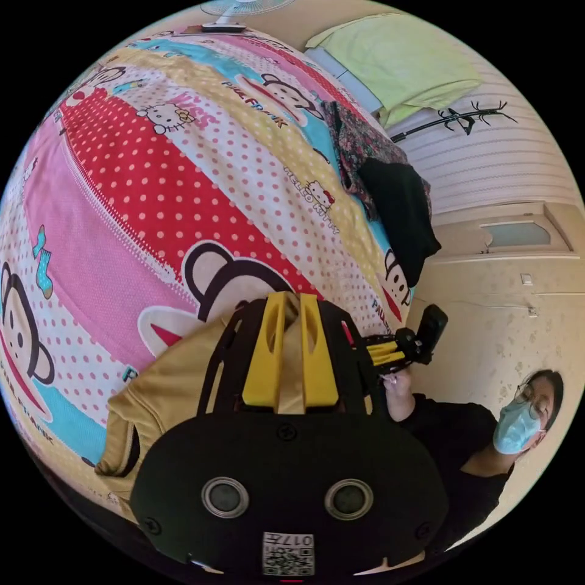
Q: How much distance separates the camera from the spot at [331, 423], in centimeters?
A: 4.8 centimeters
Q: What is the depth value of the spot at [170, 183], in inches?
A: 5.4 inches
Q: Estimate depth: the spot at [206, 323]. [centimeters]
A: 17.2 centimeters
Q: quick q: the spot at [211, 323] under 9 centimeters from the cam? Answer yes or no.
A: no
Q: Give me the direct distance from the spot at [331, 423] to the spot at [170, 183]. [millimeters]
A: 247 millimeters
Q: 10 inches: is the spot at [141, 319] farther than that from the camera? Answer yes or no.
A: no
